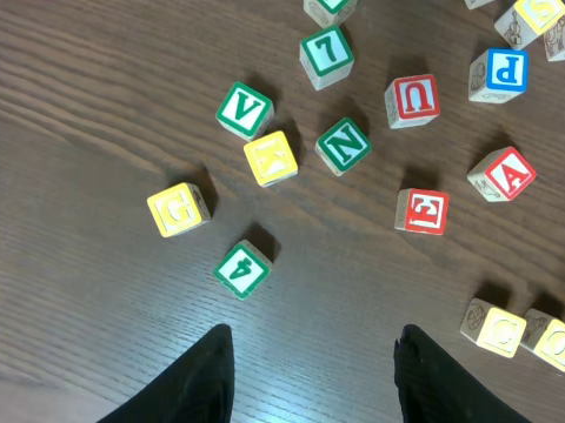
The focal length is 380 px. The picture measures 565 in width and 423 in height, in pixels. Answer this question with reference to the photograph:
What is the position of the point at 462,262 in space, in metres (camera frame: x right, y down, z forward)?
(0.142, 0.041, 0.292)

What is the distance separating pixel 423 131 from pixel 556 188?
118mm

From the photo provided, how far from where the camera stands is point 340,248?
29.6cm

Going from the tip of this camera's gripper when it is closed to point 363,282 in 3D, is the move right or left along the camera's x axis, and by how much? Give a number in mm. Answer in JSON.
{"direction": "right", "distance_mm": 57}

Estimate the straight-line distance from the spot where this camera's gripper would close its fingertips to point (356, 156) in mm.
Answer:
190

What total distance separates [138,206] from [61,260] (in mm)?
72

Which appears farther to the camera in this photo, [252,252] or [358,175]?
[358,175]

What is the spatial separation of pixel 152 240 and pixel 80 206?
6.1 centimetres

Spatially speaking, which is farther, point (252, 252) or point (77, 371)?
point (77, 371)

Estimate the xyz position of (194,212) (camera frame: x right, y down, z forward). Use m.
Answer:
(-0.060, 0.000, 0.270)

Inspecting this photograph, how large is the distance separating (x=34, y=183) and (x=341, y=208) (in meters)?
0.237

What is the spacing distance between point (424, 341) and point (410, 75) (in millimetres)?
263

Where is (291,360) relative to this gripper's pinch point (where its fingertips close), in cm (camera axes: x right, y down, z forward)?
(0.1, 8.2, 20.3)

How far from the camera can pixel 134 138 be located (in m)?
0.304

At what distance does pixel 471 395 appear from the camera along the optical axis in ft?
0.195

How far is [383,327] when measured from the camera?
0.295m

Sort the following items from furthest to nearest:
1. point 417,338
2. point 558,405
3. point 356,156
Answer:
point 558,405, point 356,156, point 417,338

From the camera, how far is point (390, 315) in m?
0.295

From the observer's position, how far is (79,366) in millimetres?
305

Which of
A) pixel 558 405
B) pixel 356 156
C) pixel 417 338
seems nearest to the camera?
pixel 417 338

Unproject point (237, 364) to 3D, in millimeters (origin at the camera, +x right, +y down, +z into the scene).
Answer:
(-34, 119, 300)

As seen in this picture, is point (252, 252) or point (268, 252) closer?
point (252, 252)

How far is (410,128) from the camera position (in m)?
0.294

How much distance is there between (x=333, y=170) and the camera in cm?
29.4

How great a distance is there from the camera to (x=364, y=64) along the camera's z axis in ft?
0.972

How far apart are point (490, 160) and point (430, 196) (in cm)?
5.6

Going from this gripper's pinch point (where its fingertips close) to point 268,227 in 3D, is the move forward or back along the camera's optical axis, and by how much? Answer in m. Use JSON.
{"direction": "forward", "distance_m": 0.204}
